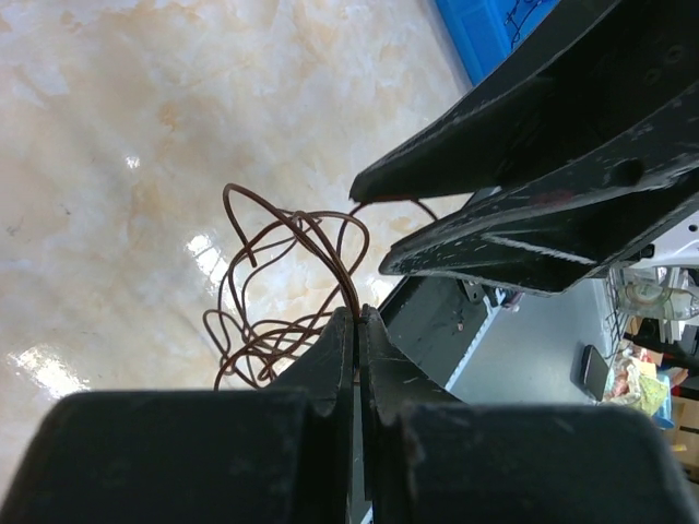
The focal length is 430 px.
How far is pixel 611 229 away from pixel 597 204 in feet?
0.03

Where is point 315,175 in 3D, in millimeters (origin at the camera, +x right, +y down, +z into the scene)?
(-29, -64, 312)

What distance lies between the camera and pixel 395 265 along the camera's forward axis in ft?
0.49

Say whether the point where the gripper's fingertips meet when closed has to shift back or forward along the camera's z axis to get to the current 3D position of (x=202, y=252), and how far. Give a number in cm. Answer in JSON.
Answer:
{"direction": "forward", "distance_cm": 10.6}

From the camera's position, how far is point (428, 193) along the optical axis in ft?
0.59

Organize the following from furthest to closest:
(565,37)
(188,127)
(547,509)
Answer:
(188,127)
(565,37)
(547,509)

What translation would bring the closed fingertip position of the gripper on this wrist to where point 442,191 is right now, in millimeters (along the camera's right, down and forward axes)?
(36, -49, 31)

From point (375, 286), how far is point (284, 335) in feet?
0.34

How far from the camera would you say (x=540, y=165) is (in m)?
0.17

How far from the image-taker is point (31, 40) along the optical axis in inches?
7.51

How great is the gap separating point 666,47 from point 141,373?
27.0cm

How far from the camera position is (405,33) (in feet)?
1.22

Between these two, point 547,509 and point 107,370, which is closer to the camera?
point 547,509

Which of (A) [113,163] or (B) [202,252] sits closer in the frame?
(A) [113,163]

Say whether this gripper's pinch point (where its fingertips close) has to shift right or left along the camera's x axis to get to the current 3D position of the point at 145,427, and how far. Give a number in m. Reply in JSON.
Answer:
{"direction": "left", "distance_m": 0.017}

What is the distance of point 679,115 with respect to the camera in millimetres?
112

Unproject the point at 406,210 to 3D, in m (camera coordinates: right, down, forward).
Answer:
(0.047, -0.048, 0.391)

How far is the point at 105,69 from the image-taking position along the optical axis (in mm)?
212

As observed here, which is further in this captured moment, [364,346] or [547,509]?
[364,346]

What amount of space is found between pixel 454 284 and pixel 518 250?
0.949ft

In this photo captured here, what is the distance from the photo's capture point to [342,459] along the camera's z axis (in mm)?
54

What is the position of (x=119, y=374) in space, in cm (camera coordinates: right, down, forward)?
(-12.6, 6.0, 22.6)

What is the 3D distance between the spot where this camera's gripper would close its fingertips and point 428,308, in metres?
0.28

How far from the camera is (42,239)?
19.8 cm

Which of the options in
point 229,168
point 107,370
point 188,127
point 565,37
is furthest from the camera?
point 229,168

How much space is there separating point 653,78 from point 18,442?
0.30 meters
